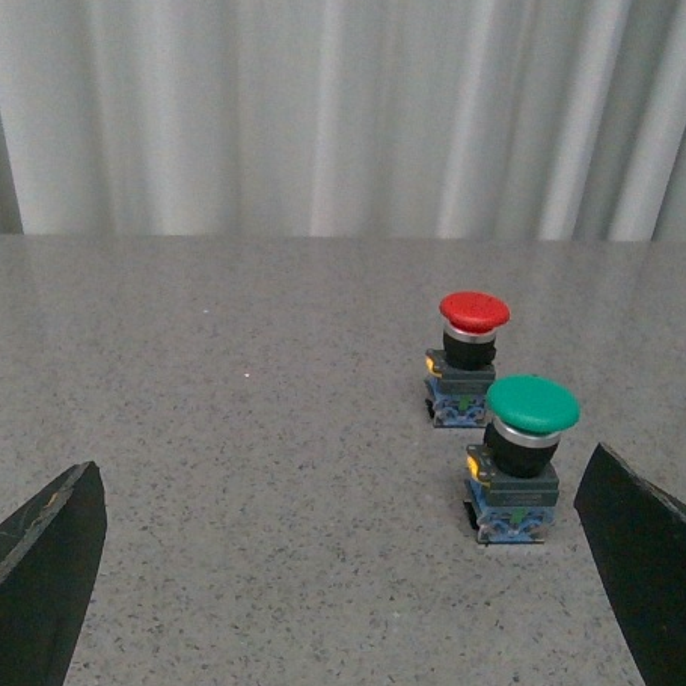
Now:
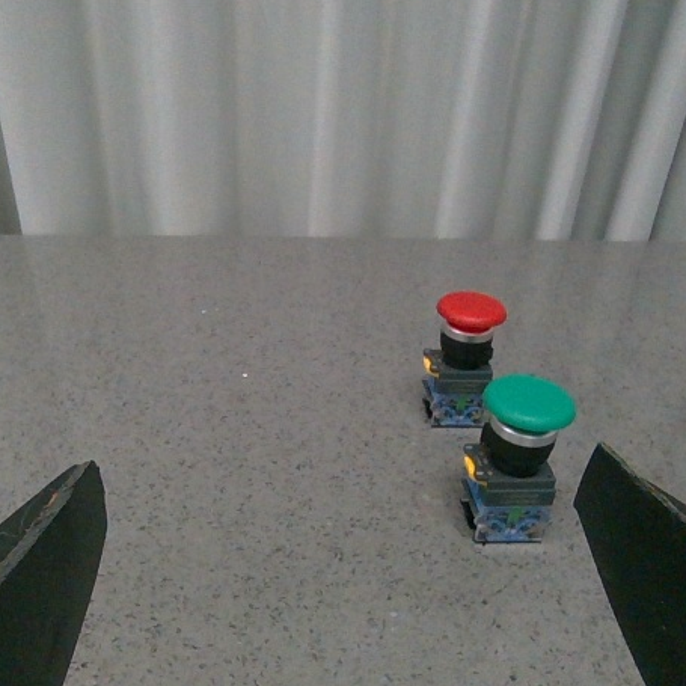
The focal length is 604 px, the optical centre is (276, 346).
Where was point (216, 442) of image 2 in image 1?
[218, 442]
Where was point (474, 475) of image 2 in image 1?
[477, 476]
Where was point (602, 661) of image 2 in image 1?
[605, 662]
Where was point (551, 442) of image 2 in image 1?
[554, 443]
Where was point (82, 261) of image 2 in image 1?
[83, 261]
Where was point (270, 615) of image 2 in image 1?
[273, 616]
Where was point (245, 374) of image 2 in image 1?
[247, 374]
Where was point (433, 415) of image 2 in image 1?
[436, 415]
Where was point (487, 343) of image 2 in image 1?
[490, 343]
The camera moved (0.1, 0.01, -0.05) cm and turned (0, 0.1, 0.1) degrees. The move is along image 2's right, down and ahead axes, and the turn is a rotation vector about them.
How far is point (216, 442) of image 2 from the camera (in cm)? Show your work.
In image 1: (218, 442)
Lens distortion: small
Corrected for the turn = (218, 442) rotated by (0, -0.1, -0.1) degrees = (217, 442)
Parallax in x = 217 - 216 = 1 px, too small to triangulate
Depth ~ 35.6 cm
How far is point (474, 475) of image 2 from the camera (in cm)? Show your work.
In image 1: (477, 476)
Lens distortion: small
Corrected for the turn = (477, 476) rotated by (0, -0.1, -0.1) degrees = (476, 476)
Parallax in x = 476 - 474 = 2 px, too small to triangulate
Depth ~ 28.1 cm
